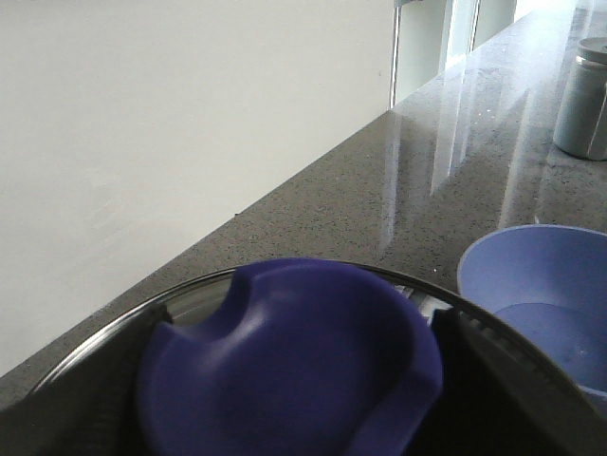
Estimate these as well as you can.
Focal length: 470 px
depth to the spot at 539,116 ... 71.3 cm
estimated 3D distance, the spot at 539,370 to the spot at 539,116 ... 66.1 cm
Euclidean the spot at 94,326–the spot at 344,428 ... 33.2 cm
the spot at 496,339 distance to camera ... 15.7 cm
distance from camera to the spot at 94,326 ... 36.4 cm
